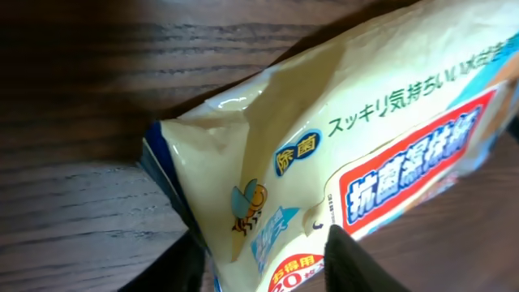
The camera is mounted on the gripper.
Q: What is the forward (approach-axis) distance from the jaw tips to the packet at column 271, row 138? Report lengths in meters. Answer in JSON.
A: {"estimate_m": 0.022}
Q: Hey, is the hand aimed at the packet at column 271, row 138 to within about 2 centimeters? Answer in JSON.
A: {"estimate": false}
